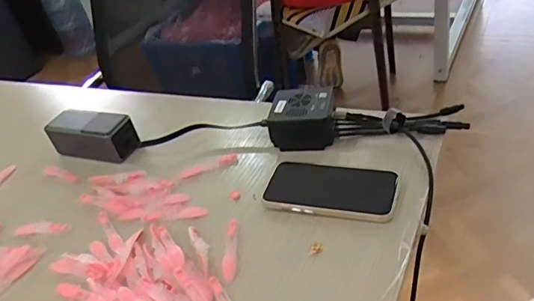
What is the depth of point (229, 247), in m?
0.506
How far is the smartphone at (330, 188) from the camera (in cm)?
54.8
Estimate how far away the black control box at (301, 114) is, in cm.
63.1
